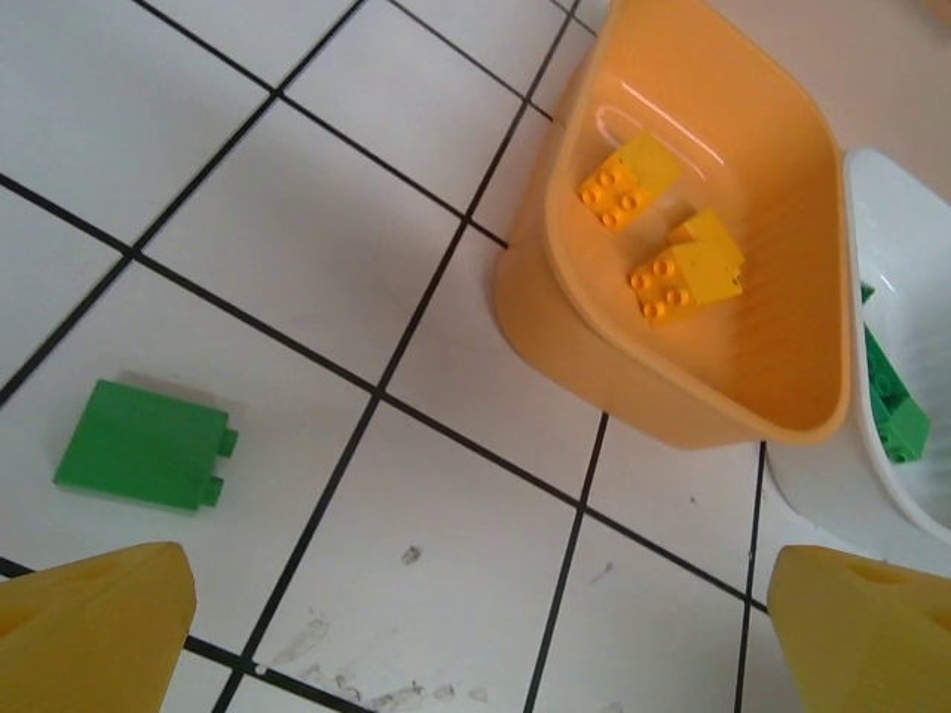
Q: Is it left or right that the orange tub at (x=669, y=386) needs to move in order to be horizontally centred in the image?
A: left
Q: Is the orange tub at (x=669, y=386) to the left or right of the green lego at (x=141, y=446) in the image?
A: right
